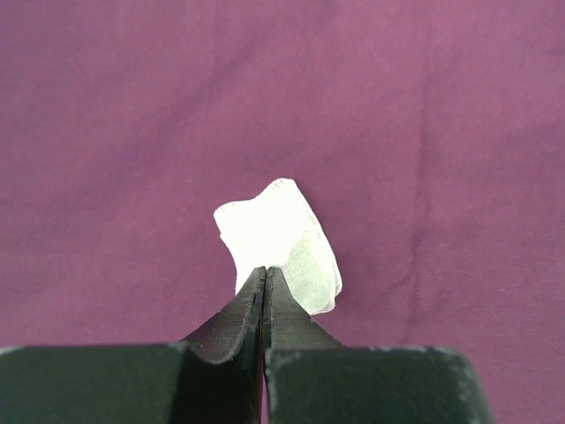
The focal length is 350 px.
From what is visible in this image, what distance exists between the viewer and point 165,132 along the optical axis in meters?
0.198

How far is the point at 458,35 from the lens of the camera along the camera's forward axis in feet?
0.497

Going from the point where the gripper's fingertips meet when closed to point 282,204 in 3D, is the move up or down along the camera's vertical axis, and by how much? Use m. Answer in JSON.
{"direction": "up", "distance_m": 0.030}

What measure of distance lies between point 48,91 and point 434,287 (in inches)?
10.24

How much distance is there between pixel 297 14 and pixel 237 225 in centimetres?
11.1

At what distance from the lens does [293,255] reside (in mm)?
175

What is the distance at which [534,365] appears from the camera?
0.152m

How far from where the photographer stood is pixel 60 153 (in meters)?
0.222

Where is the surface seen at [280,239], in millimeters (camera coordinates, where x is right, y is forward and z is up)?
(-4, 174, -13)

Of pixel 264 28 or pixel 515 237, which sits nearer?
pixel 515 237

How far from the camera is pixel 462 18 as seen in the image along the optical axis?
0.151 m

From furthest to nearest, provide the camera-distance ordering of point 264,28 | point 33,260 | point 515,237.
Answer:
point 33,260 → point 264,28 → point 515,237

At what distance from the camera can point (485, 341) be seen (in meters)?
0.157

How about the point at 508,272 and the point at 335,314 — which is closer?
the point at 508,272

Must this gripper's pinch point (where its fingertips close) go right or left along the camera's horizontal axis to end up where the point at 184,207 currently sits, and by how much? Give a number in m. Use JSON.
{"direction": "left", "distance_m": 0.052}

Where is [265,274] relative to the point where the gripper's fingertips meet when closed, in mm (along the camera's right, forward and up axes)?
(-1, -13, 1)

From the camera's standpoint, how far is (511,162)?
0.149 meters

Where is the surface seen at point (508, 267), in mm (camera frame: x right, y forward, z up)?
(99, 152, -23)

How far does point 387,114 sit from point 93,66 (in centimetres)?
18.0

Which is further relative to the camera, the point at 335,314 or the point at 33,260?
the point at 33,260

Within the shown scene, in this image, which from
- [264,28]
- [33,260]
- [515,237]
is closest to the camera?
[515,237]

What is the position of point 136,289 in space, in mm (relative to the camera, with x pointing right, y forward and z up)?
(-94, 212, -46)

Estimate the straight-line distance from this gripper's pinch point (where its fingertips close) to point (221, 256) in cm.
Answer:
5.3

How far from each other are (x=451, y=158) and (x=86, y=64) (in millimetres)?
219

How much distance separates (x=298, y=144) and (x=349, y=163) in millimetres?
28

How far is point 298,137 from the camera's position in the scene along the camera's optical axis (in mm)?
175

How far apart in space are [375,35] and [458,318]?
139 mm
